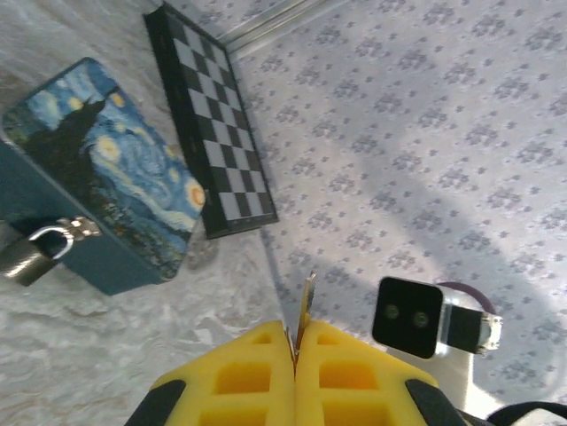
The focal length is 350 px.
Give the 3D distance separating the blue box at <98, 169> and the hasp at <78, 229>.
0.048 m
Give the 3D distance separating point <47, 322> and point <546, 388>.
0.721 m
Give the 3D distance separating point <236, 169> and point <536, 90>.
0.513 m
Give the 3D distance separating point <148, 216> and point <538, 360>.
0.656 m
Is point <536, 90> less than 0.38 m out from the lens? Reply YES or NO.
NO
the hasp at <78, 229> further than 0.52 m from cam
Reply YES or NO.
NO
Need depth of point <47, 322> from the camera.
0.273 m
